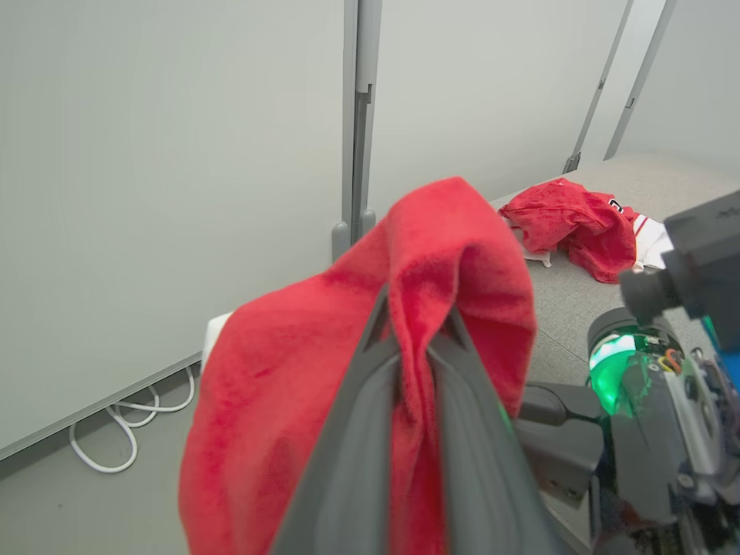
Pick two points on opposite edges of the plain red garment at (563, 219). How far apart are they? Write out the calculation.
True size: about 16.7 cm
Edges: (513, 198), (635, 250)
Size in the image = sqrt((635 - 513)^2 + (250 - 198)^2) = 133 px
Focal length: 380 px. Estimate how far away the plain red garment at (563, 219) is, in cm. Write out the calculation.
Depth = focal length * true size / size in the image = 380 * 16.7 / 133 = 47.7 cm
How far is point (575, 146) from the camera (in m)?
1.515
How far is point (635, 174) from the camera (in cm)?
86.6
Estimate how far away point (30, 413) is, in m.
0.502
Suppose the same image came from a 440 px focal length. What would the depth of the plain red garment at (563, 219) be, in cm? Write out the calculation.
Depth = focal length * true size / size in the image = 440 * 16.7 / 133 = 55.2 cm
